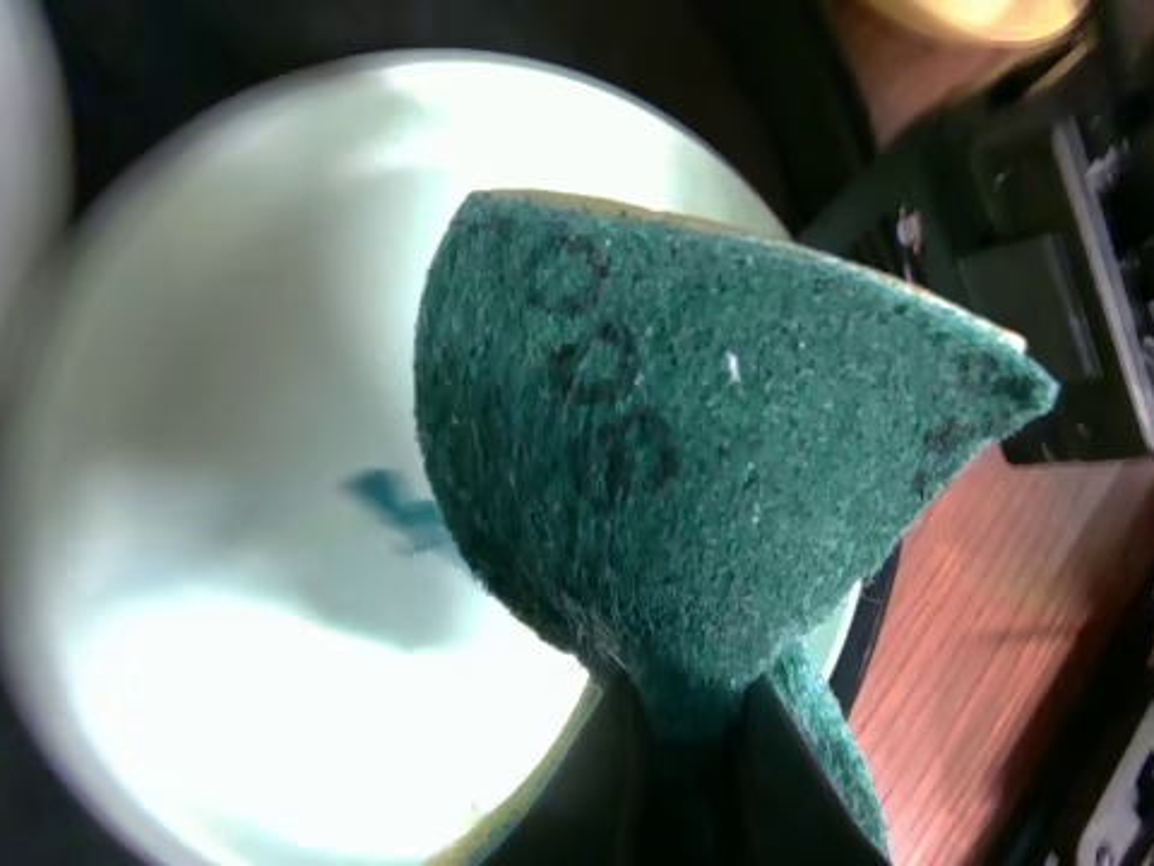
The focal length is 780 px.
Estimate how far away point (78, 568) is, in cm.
13.8
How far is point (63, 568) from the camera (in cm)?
13.7
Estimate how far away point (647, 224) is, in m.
0.082
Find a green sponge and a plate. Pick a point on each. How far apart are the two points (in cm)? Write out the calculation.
Green sponge: pixel (708, 407), depth ≈ 8.2 cm
Plate: pixel (294, 706), depth ≈ 15.6 cm
Difference in the image plane ≈ 10.0 cm
Depth difference = 15.6 − 8.2 = 7.4 cm
Distance = √(difference in the image plane² + depth difference²) = √(10.0² + 7.4²) = 12.4 cm
